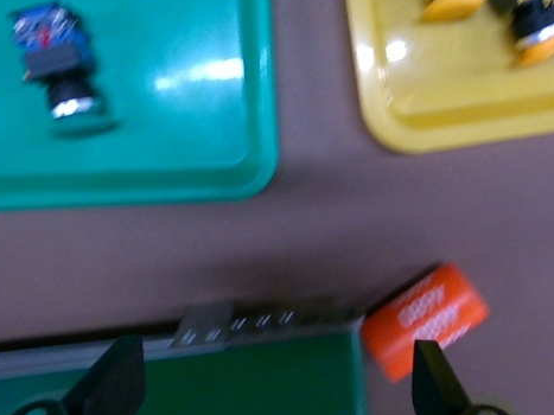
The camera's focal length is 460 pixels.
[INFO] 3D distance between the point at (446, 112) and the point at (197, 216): 19.2 cm
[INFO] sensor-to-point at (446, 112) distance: 31.4 cm
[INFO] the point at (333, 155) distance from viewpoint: 32.3 cm
